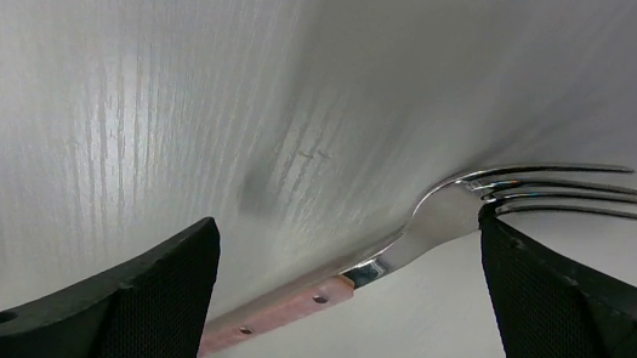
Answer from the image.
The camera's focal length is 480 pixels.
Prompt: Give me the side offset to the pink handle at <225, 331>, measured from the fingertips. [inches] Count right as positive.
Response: -2.2

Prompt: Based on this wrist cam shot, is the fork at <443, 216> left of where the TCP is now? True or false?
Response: false

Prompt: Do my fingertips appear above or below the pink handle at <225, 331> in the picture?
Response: above

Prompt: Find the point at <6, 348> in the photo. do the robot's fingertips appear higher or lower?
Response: higher

